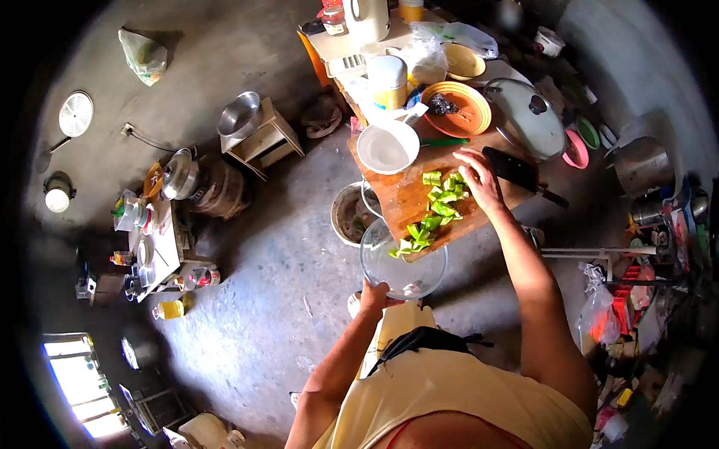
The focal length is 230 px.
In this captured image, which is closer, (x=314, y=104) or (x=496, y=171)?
(x=496, y=171)

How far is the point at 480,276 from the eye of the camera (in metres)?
1.310

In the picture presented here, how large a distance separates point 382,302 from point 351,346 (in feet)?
0.398

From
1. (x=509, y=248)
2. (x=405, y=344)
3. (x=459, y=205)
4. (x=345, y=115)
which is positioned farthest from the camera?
(x=345, y=115)

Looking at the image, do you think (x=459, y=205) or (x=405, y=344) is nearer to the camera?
(x=405, y=344)

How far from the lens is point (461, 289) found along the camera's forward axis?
132.7cm

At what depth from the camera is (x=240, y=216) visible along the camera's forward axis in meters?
1.444

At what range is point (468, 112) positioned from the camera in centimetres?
55.6

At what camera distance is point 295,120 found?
1413 mm

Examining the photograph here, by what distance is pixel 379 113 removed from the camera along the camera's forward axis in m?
0.588

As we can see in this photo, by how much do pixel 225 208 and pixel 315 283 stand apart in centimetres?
79.0

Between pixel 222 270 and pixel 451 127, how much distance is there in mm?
1768

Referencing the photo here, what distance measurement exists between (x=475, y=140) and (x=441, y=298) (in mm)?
1039

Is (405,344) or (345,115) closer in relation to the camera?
(405,344)

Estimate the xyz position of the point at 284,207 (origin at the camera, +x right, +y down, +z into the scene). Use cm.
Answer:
(-63.3, -15.0, 147.7)

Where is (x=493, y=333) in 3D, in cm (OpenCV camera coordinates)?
(74.5, 67.0, 124.3)

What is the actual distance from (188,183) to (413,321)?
52.31 inches

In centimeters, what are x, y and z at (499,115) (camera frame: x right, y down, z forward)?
(36.2, -34.1, 55.6)

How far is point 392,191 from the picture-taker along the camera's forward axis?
55.0 cm

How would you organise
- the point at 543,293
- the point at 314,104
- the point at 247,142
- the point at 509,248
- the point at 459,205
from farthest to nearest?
the point at 314,104
the point at 247,142
the point at 459,205
the point at 509,248
the point at 543,293

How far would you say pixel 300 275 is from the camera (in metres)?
1.406

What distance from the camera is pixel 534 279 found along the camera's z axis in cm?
33.5

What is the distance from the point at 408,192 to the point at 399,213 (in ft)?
0.187
